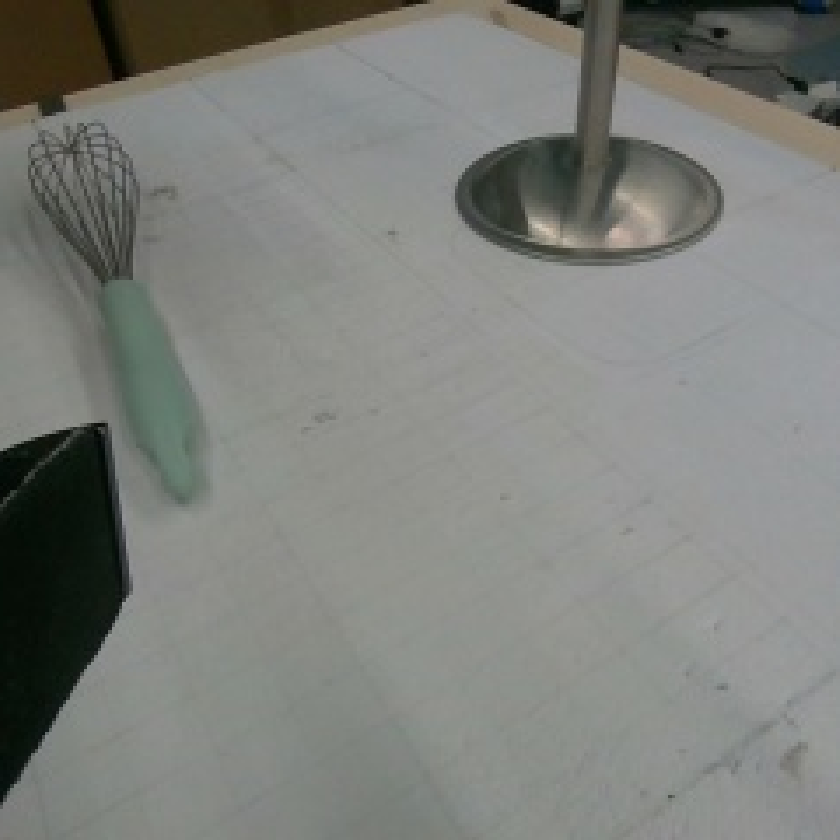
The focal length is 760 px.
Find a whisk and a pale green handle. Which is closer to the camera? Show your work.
Whisk: pixel (85, 183), depth ≈ 48.2 cm
Pale green handle: pixel (152, 376), depth ≈ 31.2 cm
Compare the depths: 31.2 < 48.2
Closer: pale green handle
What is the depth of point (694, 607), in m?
0.240
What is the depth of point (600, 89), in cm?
38.7
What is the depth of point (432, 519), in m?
0.272
